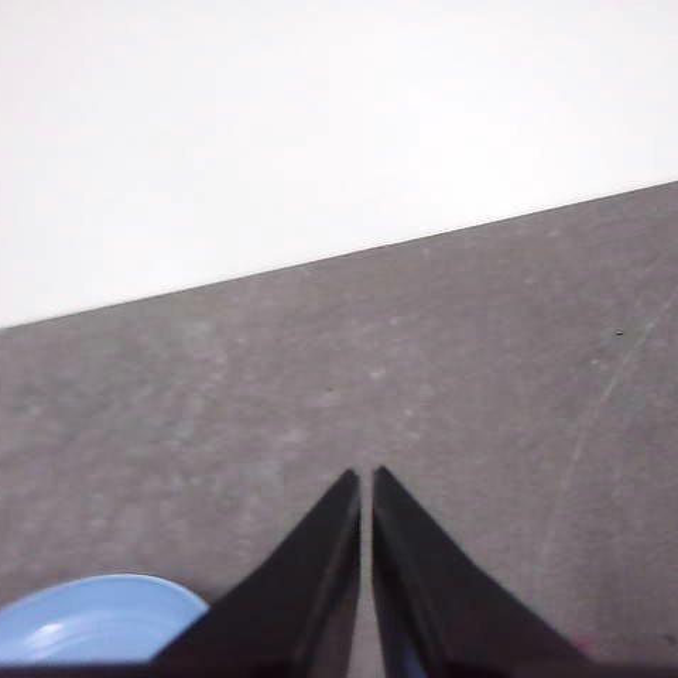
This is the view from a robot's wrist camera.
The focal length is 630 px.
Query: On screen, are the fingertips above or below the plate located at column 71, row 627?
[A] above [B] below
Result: A
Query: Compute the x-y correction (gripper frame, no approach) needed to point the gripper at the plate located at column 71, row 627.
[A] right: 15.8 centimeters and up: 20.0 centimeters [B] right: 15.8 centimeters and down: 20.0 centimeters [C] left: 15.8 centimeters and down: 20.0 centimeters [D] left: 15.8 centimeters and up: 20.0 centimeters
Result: C
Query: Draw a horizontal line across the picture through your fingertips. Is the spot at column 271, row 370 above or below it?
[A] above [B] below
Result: A
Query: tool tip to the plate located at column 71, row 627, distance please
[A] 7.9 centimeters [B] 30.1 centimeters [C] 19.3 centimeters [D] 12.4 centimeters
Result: B
